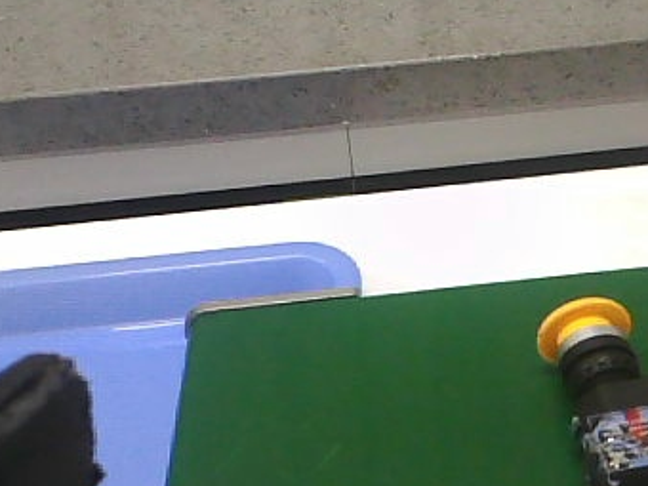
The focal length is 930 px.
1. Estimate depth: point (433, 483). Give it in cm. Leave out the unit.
34.9
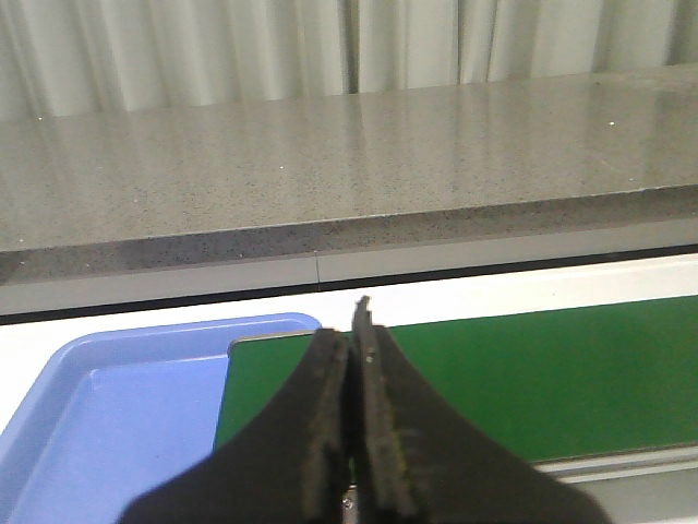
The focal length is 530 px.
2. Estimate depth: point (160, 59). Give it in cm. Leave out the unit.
116.3
